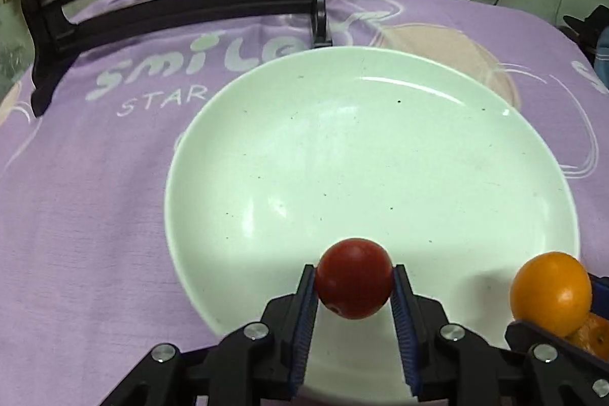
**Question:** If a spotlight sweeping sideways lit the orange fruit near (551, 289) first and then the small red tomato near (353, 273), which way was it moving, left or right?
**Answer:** Left

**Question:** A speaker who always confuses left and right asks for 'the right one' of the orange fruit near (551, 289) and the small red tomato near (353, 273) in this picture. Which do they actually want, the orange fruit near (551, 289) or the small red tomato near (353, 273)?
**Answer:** The small red tomato

